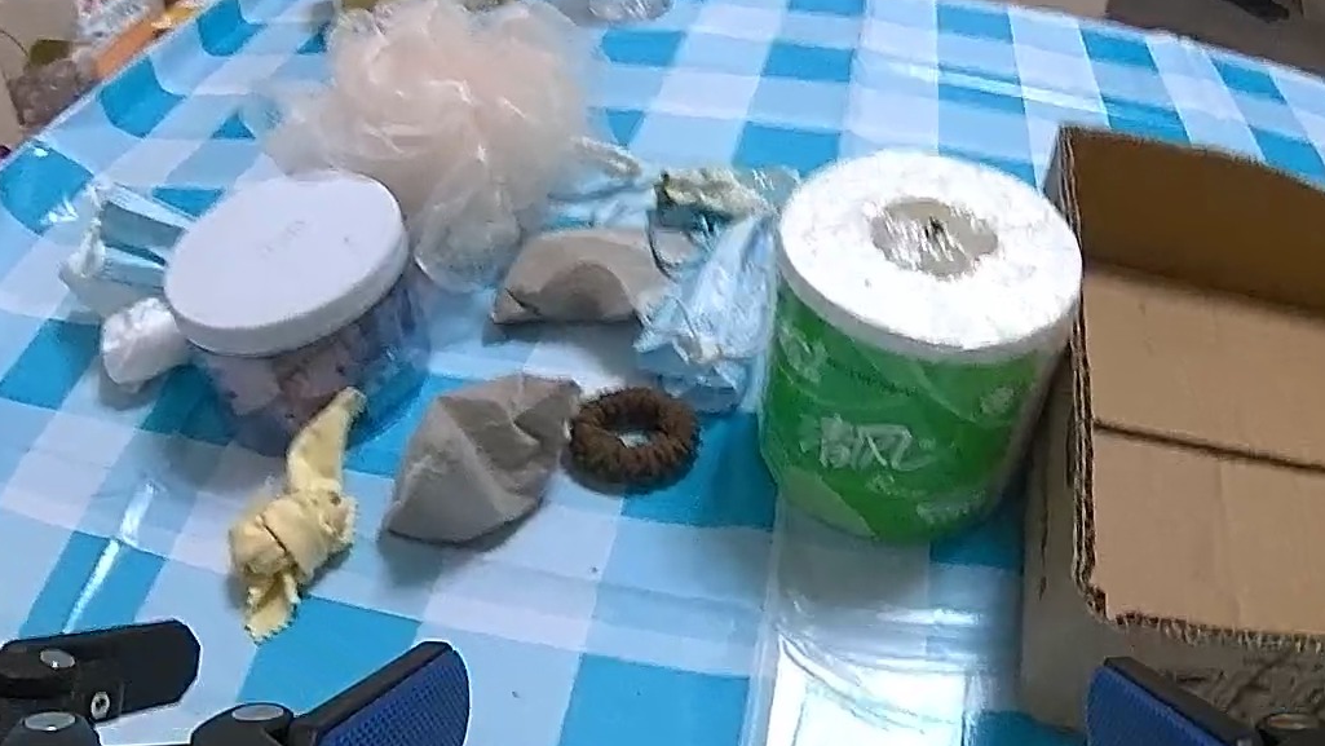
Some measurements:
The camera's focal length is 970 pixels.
Question: Okay, the tissue roll versus the cardboard box at <1320, 473>: which one's closer to the camera?
Answer: The tissue roll.

Question: how wide would u say the tissue roll is
Answer: 88 millimetres.

Question: Checking: how far is the grey pouch at <487, 444> from my camera right now?
Answer: 320 millimetres.

Question: What's the depth to the yellow knotted cloth?
Answer: 296 millimetres.

